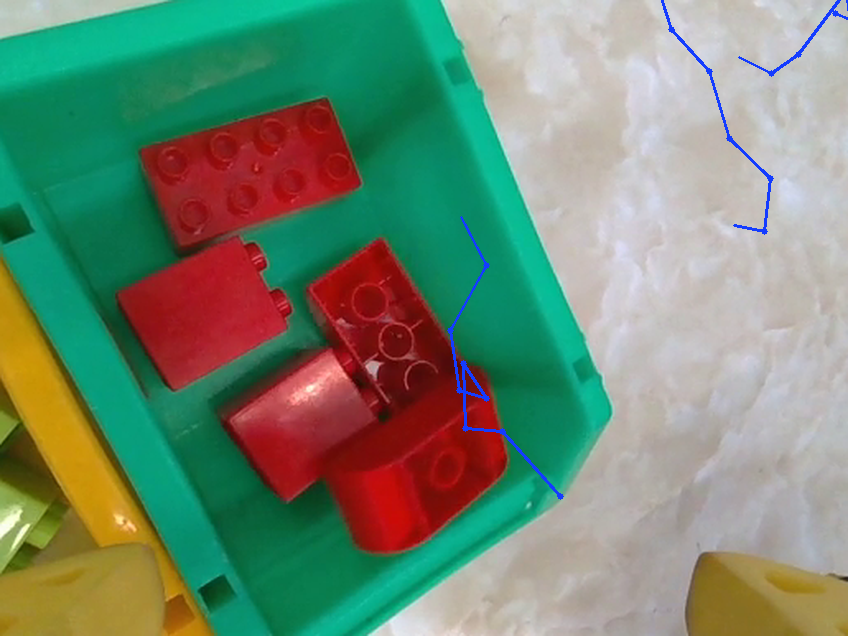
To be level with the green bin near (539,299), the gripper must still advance ten centimetres.
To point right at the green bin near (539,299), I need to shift three centimetres to the right and zero centimetres up.
